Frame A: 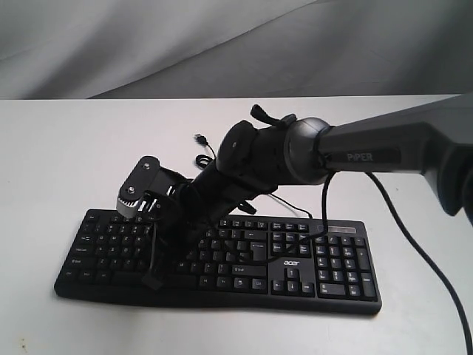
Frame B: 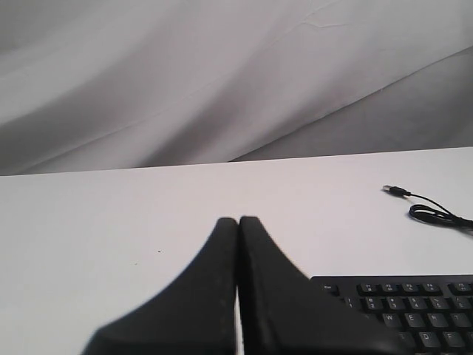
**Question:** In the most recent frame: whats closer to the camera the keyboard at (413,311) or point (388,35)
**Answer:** The keyboard at (413,311).

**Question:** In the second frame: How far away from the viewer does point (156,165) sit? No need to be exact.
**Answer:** 78 cm.

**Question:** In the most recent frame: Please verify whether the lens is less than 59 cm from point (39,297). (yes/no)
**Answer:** Yes.

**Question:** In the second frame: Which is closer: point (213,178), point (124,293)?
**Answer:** Point (124,293).

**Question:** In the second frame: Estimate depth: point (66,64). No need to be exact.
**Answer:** 67 cm.

